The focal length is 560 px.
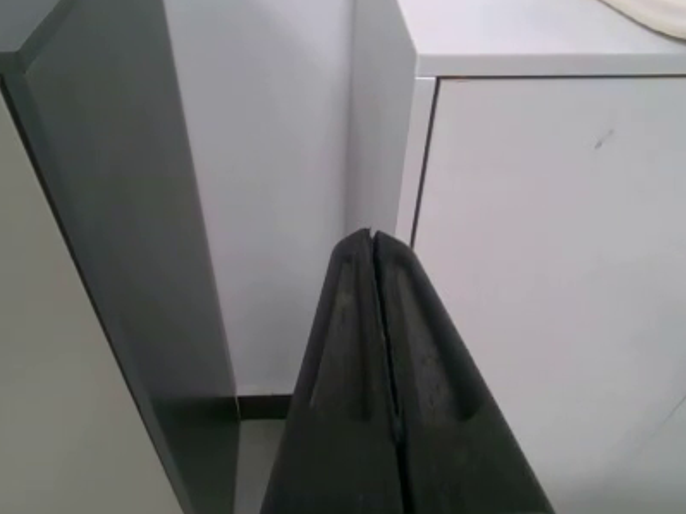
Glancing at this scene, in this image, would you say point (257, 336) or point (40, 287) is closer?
point (40, 287)

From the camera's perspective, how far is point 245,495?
0.835 m

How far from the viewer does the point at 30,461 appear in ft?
1.583

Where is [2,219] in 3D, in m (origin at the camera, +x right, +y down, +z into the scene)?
(-0.186, -0.021, 0.300)

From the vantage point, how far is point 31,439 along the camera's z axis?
1.495 ft

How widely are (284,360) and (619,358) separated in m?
0.539

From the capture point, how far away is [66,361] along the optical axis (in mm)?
389

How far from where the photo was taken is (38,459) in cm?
48.1

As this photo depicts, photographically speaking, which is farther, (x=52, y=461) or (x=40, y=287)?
(x=52, y=461)

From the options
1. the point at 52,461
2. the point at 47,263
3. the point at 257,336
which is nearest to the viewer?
the point at 47,263

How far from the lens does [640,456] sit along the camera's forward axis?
523 millimetres

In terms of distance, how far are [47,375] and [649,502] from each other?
0.615 metres

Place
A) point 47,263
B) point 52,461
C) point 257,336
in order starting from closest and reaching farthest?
point 47,263, point 52,461, point 257,336

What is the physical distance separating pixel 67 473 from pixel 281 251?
335mm

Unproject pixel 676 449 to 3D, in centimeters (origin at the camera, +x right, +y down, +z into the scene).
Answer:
(30.7, 17.8, 51.6)

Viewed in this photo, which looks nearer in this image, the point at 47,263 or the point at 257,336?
the point at 47,263

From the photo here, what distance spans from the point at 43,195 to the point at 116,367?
0.501 ft

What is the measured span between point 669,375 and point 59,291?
17.40 inches

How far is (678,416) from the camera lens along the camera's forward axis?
1.552 ft

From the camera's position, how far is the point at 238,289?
740mm

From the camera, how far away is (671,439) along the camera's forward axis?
0.500 metres

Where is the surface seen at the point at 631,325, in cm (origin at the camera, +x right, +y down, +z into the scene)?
(20.0, 4.8, 39.2)

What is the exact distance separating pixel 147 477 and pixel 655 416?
0.456 m
